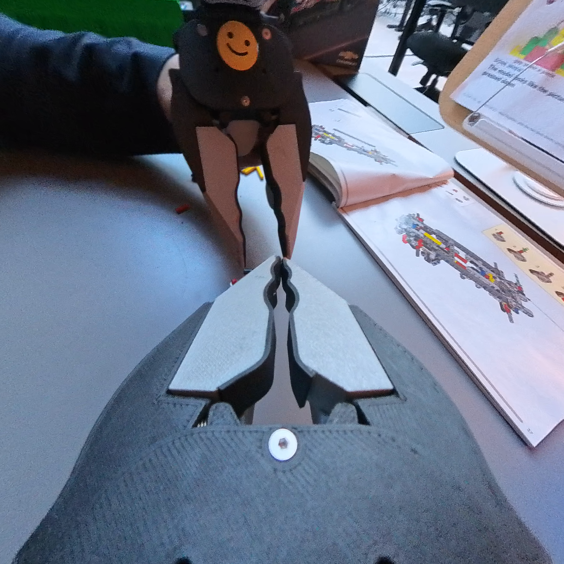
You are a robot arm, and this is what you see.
Out of point (535,248) and point (156,50), the one further from the camera is point (535,248).
Point (483,300) sits 23.1 centimeters from the camera.
Looking through the camera, point (342,101) is about 44.7 centimeters away.
A string stretched from point (155,193) to point (535,248) would measure 44.7 centimeters.
Judging by eye, point (157,133) is 25.0 centimeters from the camera.
Looking through the camera, point (155,193) is about 27.0 centimeters away.
Relative to the camera, point (526,284) sits at a depth of 24.9 centimeters.
As the crow flies, point (156,50) to point (526,284) is 43.3 centimeters.
